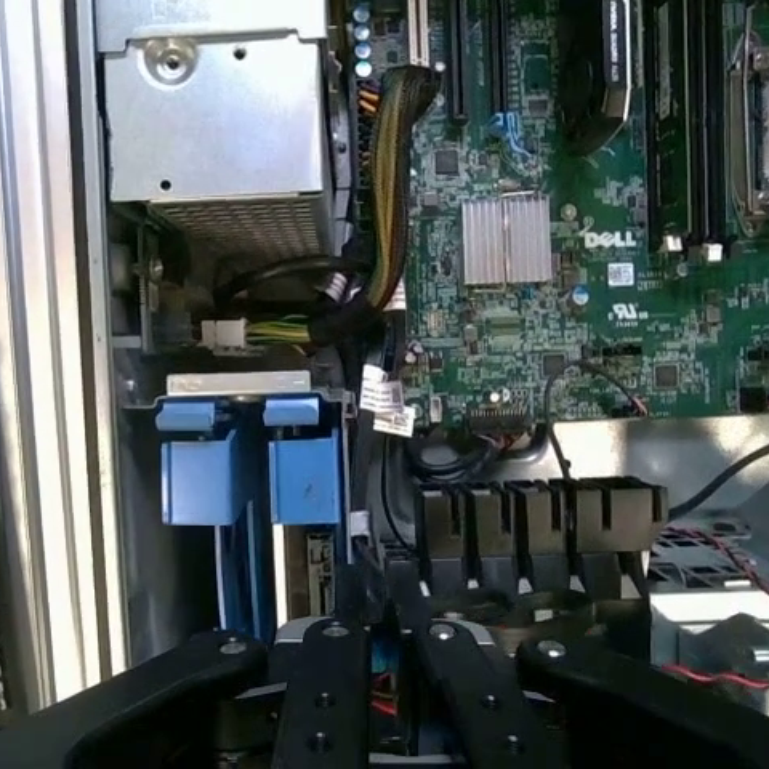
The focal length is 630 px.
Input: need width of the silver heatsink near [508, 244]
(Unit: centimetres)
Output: ~4.3 centimetres
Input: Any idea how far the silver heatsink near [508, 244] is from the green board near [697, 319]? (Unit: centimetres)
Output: ~10.8 centimetres
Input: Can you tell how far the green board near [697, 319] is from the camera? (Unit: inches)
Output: ~12.8 inches
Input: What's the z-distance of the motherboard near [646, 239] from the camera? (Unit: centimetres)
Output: ~32.4 centimetres
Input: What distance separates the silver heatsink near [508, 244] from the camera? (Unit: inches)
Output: ~12.6 inches
